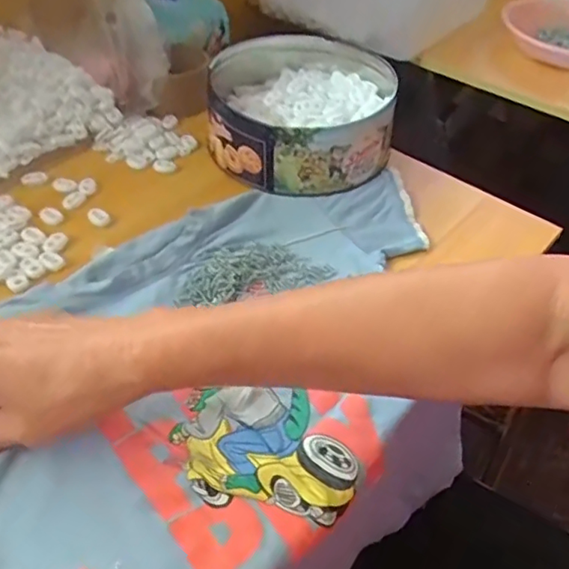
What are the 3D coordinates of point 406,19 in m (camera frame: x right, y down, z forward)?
(0.155, -0.335, 0.724)

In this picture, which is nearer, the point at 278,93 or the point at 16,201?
the point at 16,201

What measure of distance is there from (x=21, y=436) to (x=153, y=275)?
0.565ft

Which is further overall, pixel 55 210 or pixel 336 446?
pixel 55 210

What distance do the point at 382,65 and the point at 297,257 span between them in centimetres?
25.6

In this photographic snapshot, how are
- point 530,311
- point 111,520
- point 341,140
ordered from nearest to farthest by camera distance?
point 530,311 < point 111,520 < point 341,140

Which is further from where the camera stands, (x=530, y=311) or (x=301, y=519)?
(x=301, y=519)

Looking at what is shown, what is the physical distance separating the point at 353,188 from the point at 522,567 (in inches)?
13.49

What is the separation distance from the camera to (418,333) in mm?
295

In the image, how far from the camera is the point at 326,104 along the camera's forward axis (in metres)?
0.569

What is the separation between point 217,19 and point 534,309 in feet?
1.865

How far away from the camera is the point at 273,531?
319 millimetres

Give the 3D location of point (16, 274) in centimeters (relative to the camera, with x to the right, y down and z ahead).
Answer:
(-21.0, -0.8, 44.7)

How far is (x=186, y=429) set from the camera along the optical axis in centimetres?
36.4

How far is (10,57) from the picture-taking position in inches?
23.58

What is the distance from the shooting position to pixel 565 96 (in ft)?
2.625

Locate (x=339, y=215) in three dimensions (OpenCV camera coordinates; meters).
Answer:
(0.050, -0.063, 0.518)

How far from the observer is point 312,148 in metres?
0.497

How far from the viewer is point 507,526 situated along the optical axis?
450mm

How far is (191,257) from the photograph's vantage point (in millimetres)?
465

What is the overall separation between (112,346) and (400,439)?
0.867ft

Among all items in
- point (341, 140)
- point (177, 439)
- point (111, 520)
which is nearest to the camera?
point (111, 520)

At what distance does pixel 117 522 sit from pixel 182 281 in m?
0.190
